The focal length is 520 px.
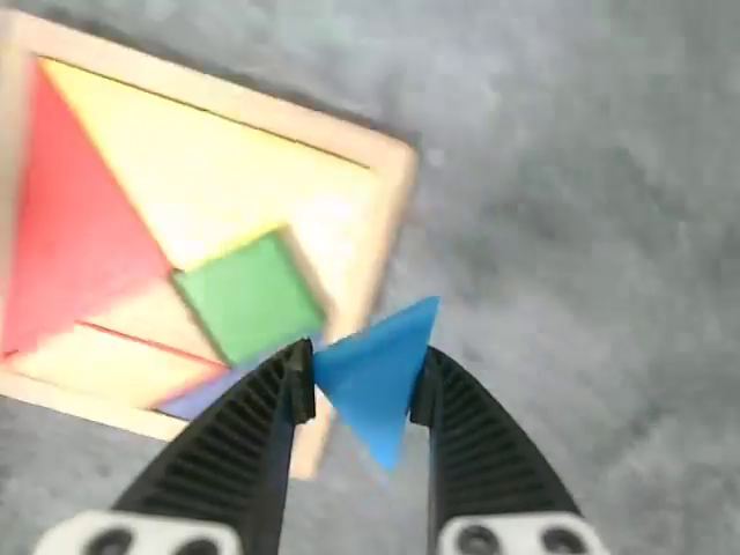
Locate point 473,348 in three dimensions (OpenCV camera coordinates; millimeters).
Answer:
(33, 25, 186)

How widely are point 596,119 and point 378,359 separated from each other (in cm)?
10.7

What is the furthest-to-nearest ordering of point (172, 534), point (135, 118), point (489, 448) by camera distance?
point (135, 118) → point (489, 448) → point (172, 534)

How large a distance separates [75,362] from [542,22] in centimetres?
19.0

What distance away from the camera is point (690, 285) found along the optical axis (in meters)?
0.179

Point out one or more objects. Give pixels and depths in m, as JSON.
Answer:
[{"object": "square wooden tray", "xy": [393, 161], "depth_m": 0.161}]

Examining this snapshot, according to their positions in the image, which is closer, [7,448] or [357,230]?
[357,230]

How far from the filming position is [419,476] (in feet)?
0.650

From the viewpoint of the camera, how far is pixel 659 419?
191 millimetres

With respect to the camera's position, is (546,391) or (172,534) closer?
(172,534)

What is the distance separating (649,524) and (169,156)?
0.715 ft

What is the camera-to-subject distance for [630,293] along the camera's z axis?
18.0 centimetres

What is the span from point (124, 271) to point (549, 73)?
0.150m

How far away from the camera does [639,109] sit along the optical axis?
165mm

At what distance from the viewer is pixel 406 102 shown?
0.542ft

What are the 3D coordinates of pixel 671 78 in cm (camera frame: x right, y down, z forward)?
(9.0, -6.2, 16.2)

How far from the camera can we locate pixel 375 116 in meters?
0.166

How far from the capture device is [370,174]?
162mm
